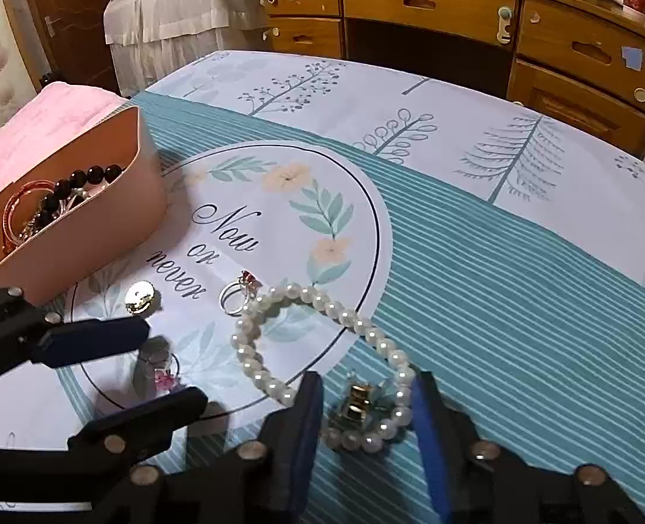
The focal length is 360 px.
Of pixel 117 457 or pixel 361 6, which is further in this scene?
pixel 361 6

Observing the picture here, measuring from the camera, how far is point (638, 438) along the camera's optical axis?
3.64 inches

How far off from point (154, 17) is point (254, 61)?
1.396m

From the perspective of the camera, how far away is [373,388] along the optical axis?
13.2 cm

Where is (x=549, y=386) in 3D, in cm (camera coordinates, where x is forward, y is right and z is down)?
(11.8, 9.0, 5.0)

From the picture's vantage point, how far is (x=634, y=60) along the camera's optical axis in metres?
0.414

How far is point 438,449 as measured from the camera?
76 mm

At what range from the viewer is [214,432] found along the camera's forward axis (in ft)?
0.425

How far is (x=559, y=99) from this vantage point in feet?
1.989

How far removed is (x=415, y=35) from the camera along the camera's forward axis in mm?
762

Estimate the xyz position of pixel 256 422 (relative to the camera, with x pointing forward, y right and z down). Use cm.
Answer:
(13.0, -2.7, 6.2)

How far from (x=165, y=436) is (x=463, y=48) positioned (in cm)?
90.5

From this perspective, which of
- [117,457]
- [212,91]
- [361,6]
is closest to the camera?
[117,457]

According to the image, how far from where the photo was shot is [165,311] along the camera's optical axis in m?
0.171

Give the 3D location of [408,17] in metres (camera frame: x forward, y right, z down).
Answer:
(0.729, 0.191, -0.615)

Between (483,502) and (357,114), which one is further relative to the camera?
(357,114)

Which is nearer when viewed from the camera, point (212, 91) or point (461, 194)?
point (461, 194)

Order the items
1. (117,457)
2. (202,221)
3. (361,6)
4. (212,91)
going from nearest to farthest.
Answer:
(117,457) → (202,221) → (212,91) → (361,6)

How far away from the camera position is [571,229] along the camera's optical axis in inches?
6.52

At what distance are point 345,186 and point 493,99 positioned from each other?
17.1 centimetres

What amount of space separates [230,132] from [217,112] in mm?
50

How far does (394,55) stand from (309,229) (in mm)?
874

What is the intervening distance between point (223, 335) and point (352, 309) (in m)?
0.060
